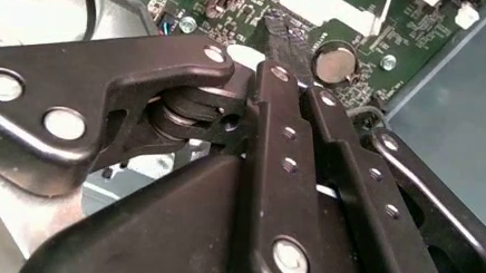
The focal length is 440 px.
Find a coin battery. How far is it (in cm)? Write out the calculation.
Pixel: (334, 64)
Endpoints: (329, 41), (339, 84)
Apparent span = √((339 - 329)² + (84 - 41)²) = 44 px
True span ≈ 2.3 cm
Distance from the camera = focal length · true span / apparent span = 440 · 2.3 / 44 = 23.0 cm
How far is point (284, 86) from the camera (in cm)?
11.5
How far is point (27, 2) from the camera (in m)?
0.219
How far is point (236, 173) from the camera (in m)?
0.084
